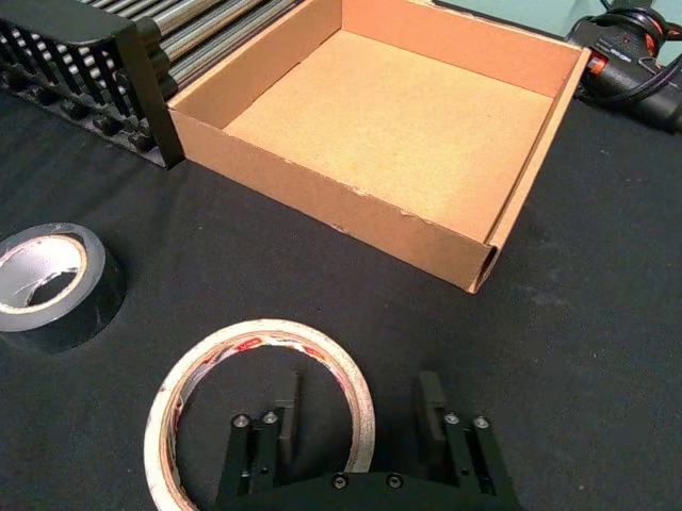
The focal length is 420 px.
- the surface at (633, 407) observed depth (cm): 18
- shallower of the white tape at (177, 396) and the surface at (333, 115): white tape at (177, 396)
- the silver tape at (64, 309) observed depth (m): 0.18
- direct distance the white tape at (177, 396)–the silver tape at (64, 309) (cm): 6
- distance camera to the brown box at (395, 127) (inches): 11
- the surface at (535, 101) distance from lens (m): 0.31
